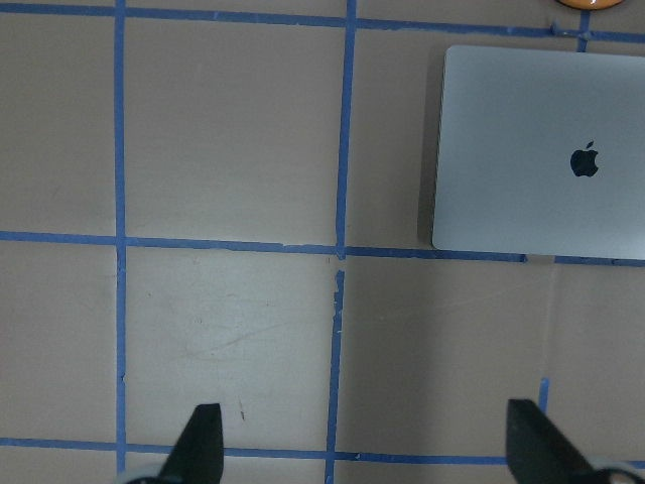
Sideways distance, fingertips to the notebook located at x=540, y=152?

Something like 21.5 centimetres right.

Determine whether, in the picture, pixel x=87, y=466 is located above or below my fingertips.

In the picture, pixel x=87, y=466 is below the fingertips.

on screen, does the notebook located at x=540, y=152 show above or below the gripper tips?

In the frame, the notebook located at x=540, y=152 is above the gripper tips.

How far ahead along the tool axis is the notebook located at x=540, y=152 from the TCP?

35.6 centimetres ahead.

